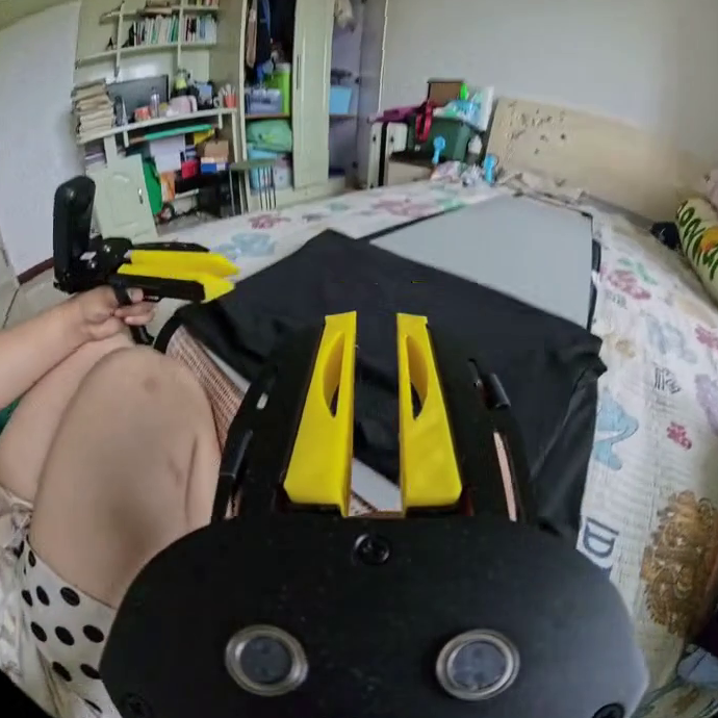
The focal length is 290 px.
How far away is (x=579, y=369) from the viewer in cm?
36.5

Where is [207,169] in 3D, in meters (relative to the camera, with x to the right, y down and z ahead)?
(-1.544, -1.818, 2.270)

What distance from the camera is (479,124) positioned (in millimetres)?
2014

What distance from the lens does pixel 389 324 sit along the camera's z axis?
47.3 centimetres

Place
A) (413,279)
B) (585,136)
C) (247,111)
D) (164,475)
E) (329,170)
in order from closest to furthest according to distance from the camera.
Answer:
1. (164,475)
2. (413,279)
3. (585,136)
4. (247,111)
5. (329,170)

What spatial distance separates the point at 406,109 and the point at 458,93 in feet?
1.930

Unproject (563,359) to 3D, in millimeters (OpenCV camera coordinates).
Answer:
(320, 9, 389)

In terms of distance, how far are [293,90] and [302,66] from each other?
29.6 centimetres

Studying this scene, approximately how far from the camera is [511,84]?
1.690 metres

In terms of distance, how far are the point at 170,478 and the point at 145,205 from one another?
9.381ft

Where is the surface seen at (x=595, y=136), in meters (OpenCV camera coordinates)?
(1.999, -1.812, 1.450)

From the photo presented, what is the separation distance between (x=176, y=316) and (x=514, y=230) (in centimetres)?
110.8

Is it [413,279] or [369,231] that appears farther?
[369,231]

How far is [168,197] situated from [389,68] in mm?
2893

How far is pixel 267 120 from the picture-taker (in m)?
2.316

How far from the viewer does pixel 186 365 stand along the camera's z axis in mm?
450

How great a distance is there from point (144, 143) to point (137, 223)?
2.633ft

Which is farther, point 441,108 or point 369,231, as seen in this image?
point 441,108

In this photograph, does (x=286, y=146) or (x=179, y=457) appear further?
(x=286, y=146)

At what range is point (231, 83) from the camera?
1.853 metres

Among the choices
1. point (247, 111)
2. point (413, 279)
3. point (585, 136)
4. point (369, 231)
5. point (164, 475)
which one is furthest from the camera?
point (247, 111)

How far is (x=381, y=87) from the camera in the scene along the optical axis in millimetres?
2443

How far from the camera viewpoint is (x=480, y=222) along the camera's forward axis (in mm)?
965
